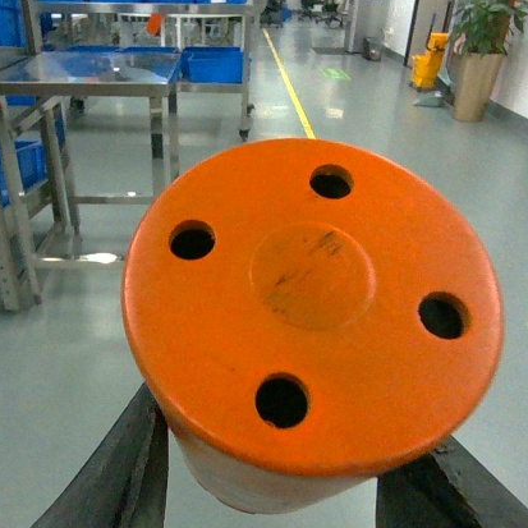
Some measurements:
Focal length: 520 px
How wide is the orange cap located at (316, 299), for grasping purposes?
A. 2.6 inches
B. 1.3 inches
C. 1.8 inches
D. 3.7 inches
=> C. 1.8 inches
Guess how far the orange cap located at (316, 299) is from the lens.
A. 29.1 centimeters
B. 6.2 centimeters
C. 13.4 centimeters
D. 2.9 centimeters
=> B. 6.2 centimeters
